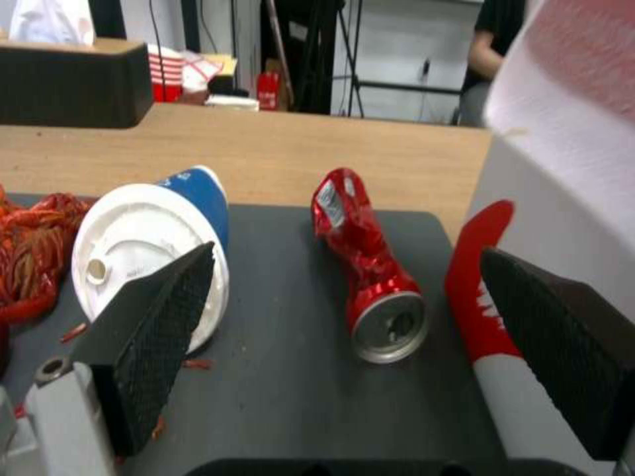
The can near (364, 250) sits 239mm from the camera.
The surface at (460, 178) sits 443mm from the camera.
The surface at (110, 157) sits 407mm from the camera.
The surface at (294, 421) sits 199mm from the camera.
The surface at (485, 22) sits 1451mm from the camera.
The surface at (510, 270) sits 104mm from the camera.
